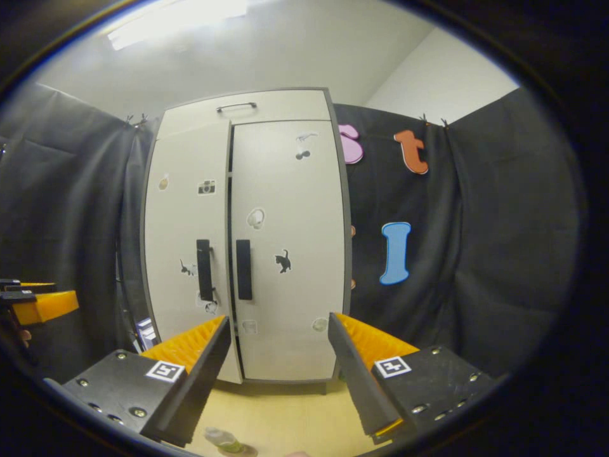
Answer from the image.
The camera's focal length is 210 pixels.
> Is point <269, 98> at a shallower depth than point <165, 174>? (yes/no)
No
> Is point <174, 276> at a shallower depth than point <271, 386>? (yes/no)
Yes
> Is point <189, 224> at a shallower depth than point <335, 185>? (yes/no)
Yes
